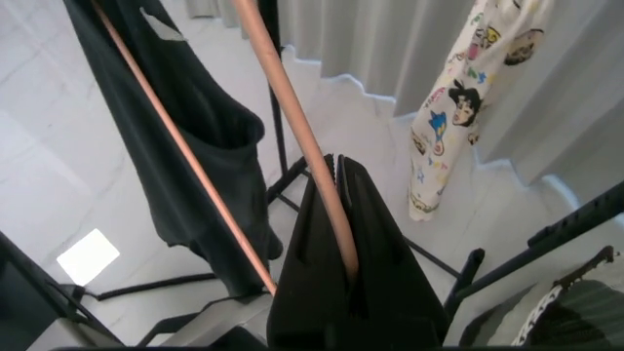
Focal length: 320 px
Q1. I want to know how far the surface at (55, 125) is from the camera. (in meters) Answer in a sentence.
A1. Along the camera's viewing axis, the surface at (55, 125) is 1.32 m out.

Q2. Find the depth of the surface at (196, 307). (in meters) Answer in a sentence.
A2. The estimated depth of the surface at (196, 307) from the camera is 0.96 m.

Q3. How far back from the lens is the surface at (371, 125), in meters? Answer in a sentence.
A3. Looking through the camera, the surface at (371, 125) is about 1.36 m away.

